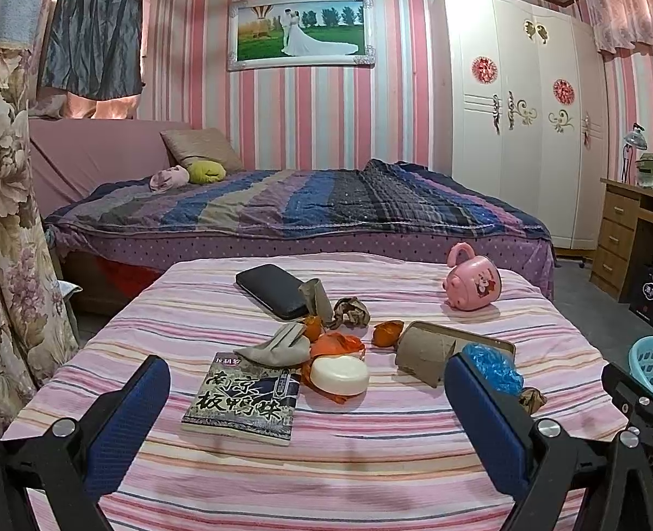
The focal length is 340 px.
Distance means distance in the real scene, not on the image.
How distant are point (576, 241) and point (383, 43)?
242.4cm

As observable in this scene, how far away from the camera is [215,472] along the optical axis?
8.79 inches

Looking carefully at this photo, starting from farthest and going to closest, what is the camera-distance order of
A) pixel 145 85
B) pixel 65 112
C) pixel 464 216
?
pixel 145 85, pixel 65 112, pixel 464 216

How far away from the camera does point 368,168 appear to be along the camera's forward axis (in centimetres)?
273.5

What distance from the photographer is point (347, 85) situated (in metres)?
2.68

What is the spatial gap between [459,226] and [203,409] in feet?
3.28

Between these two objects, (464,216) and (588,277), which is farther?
(588,277)

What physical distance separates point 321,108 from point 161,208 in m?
2.03

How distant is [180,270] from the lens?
24.42 inches

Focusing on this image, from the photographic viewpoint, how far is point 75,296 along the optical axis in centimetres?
126.8

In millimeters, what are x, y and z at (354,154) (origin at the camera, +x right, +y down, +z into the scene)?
(261, -988, 2895)

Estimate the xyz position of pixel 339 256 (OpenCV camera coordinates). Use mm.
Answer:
(24, -17, 639)

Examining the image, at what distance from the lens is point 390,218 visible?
1089mm

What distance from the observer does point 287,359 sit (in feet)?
1.07

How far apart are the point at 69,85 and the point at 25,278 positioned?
1564mm

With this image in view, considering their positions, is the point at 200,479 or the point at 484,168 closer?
the point at 200,479

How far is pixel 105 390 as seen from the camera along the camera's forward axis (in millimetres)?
288

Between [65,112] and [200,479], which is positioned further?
[65,112]

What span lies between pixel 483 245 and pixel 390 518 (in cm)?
99.7

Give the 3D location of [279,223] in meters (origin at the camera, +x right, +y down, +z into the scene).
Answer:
(-0.156, -0.140, 1.100)

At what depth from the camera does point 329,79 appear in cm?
267.4

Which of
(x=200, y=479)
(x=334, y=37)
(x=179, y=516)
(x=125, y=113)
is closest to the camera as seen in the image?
(x=179, y=516)

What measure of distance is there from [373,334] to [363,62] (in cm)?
288.9
